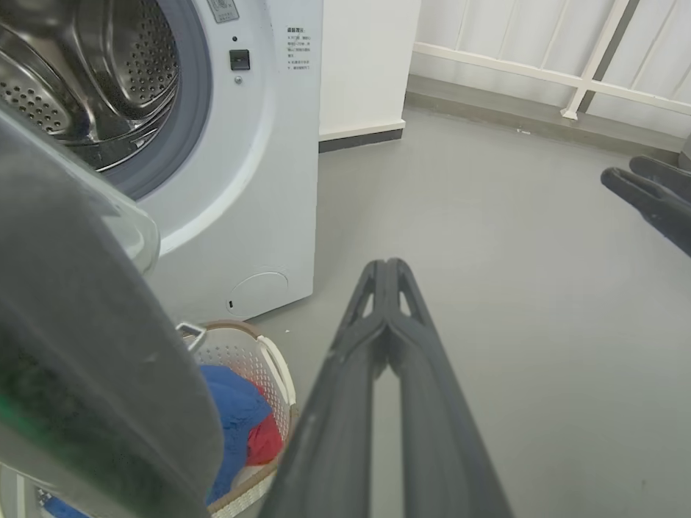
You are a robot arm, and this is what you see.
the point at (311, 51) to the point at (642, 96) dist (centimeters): 193.3
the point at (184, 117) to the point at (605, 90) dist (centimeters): 198.2
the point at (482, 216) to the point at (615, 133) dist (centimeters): 112.9
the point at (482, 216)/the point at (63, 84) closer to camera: point at (63, 84)
